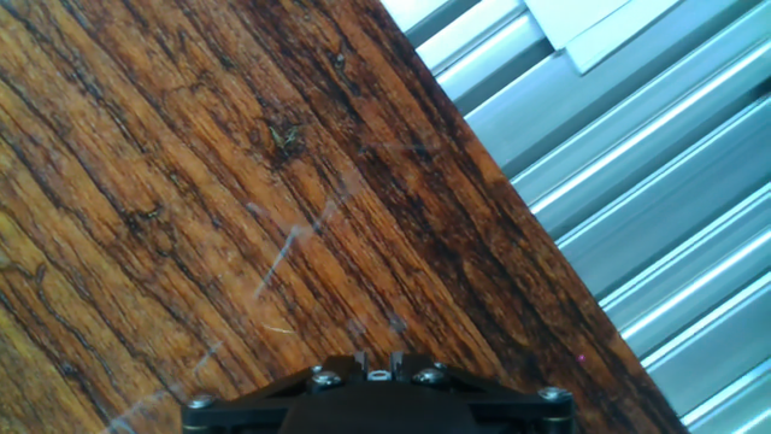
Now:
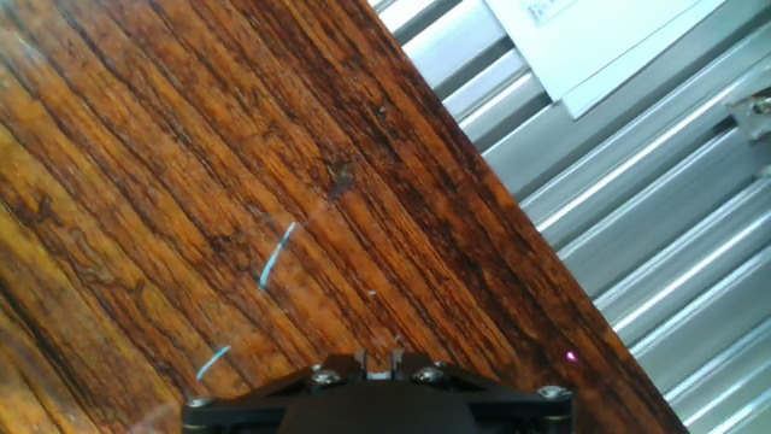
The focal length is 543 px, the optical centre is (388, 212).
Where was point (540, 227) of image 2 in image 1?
[534, 208]
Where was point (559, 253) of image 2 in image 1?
[557, 242]
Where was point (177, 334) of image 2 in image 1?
[86, 331]
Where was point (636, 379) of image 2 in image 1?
[648, 396]
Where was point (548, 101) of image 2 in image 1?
[549, 50]
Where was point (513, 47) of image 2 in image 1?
out of view
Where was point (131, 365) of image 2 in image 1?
[32, 367]
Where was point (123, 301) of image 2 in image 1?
[21, 290]
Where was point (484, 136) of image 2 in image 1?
[469, 94]
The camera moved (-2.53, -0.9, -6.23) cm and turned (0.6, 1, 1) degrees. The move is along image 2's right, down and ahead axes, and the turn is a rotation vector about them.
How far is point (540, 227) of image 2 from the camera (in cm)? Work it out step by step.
Match in image 1: (534, 208)
Lens distortion: small
Corrected for the turn = (534, 208) rotated by (-0.6, -1, -1) degrees = (524, 211)
Parallax in x = 524 - 540 = -16 px
Pixels from centre = 524 - 388 = 136 px
Depth = (focal length * move right - pixels from centre * move ahead) / parallax = (543 * (-2.53) - 136 * (-6.23)) / (-16) = (-1373.79 - (-847.28)) / (-16) = -526.51 / (-16) = 32.9 cm
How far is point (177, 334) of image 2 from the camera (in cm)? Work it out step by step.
Match in image 1: (86, 331)
Lens distortion: small
Corrected for the turn = (86, 331) rotated by (-0.6, -1, -1) degrees = (75, 344)
Parallax in x = 75 - 177 = -102 px
Pixels from centre = 75 - 388 = -313 px
Depth = (focal length * move right - pixels from centre * move ahead) / parallax = (543 * (-2.53) - (-313) * (-6.23)) / (-102) = (-1373.79 - 1949.99) / (-102) = -3323.78 / (-102) = 32.6 cm
